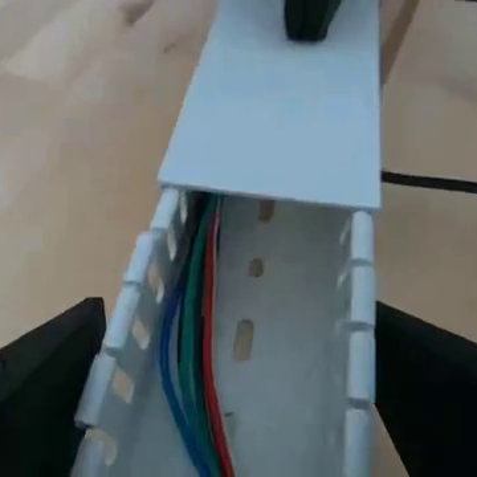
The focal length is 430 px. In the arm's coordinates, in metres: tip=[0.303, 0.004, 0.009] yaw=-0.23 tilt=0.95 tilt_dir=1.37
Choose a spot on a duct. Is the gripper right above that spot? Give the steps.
Duct: pixel (263, 330)
Where the gripper would land: (230, 349)
Offset right in the picture: about 0.011 m
Offset up in the picture: about 0.006 m
Picture right, in the arm's axes = (cos(yaw), sin(yaw)) = (cos(-0.23), sin(-0.23)) = (0.974, -0.228)
Picture up, in the arm's axes = (-sin(yaw), cos(yaw)) = (0.228, 0.974)
Move = offset right * picture right + offset up * picture up = 0.011 * (0.974, -0.228) + 0.006 * (0.228, 0.974) = (0.012, 0.003) m
Goal = tip + move = (0.303, 0.004) + (0.012, 0.003) = (0.315, 0.007) m
Length of the move = sqrt(0.012^2 + 0.003^2) = 0.012 m
Lined up (within 0.02 m)? 0.012 < 0.02, so yes
